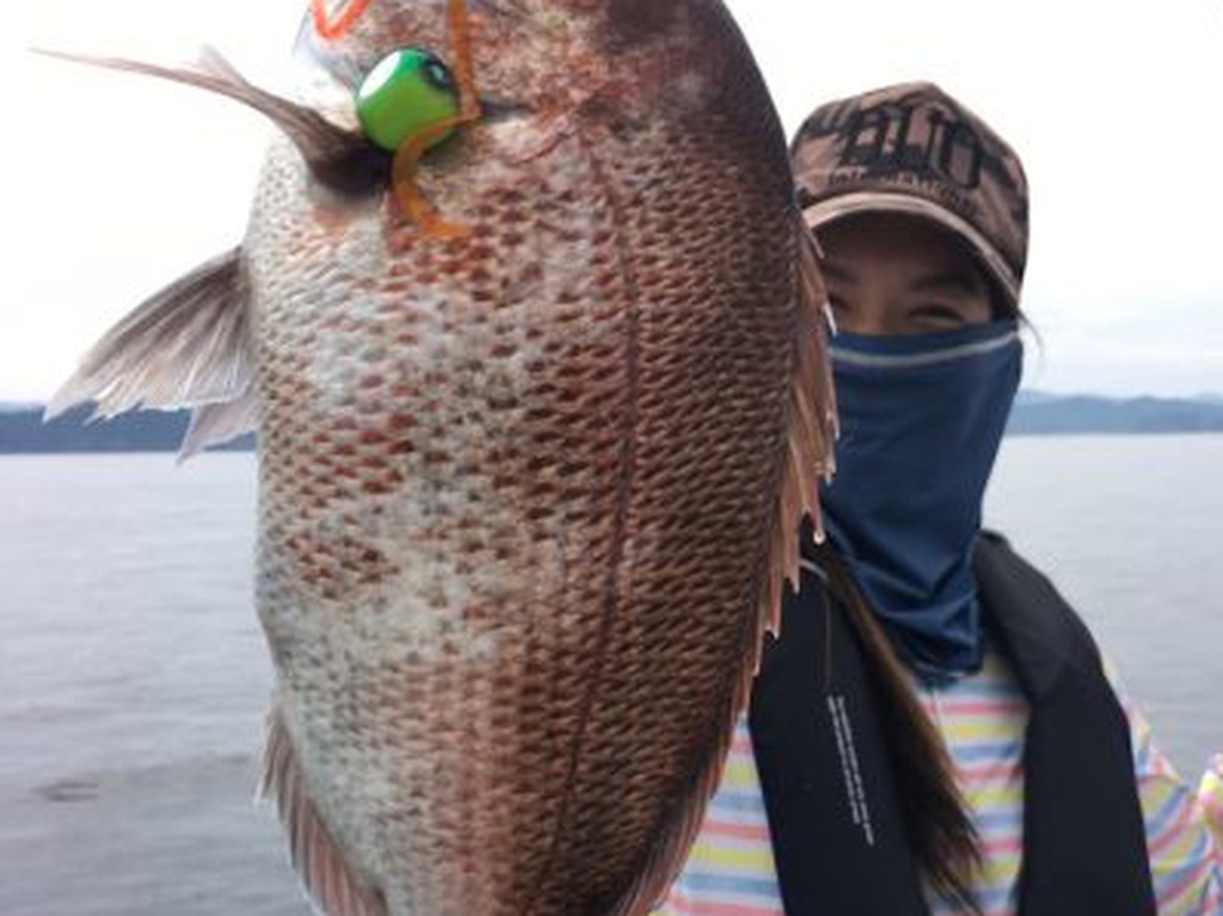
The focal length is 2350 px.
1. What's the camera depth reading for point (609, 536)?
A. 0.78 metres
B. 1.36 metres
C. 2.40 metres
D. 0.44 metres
B
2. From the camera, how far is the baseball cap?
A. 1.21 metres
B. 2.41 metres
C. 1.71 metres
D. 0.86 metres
C
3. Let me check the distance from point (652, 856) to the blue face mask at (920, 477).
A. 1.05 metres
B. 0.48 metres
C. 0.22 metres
B
